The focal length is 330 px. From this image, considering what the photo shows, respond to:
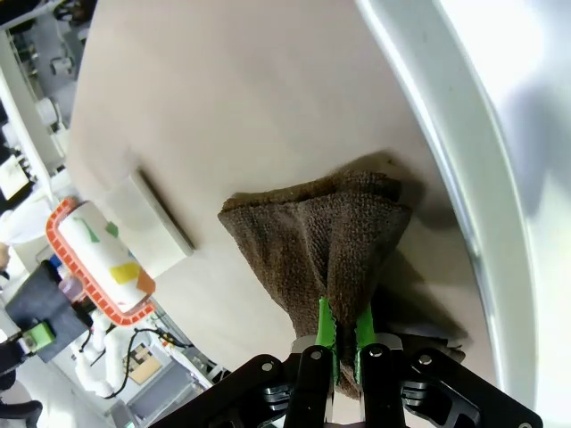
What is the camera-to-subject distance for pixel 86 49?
247 millimetres

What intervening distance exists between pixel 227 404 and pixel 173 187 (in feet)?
0.77

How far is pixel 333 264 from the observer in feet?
0.41

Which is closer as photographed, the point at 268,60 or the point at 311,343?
the point at 311,343

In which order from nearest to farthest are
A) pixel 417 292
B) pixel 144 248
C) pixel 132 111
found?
1. pixel 417 292
2. pixel 132 111
3. pixel 144 248

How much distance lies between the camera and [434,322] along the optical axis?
0.550ft

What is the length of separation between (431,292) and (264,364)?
0.342 feet

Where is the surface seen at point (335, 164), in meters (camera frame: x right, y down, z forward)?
(0.026, -0.028, 0.150)

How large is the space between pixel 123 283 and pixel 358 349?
21.6cm

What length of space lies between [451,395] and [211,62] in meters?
0.18

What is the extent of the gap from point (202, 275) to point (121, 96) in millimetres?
220

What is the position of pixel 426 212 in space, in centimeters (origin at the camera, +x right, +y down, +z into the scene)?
(6.3, -0.5, 13.2)

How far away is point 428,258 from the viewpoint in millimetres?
145

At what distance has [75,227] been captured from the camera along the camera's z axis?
0.762 ft

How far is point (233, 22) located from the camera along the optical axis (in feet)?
0.44

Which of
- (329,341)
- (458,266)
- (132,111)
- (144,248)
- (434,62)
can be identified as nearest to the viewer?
(434,62)

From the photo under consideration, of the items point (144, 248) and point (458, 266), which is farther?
point (144, 248)

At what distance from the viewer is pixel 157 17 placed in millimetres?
163

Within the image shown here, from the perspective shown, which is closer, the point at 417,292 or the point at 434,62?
the point at 434,62

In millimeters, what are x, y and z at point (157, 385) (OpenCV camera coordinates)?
(-2127, 2785, 4859)

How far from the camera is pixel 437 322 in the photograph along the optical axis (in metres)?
0.17

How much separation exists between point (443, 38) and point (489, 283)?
8.5 cm

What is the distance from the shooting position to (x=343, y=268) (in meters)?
0.12
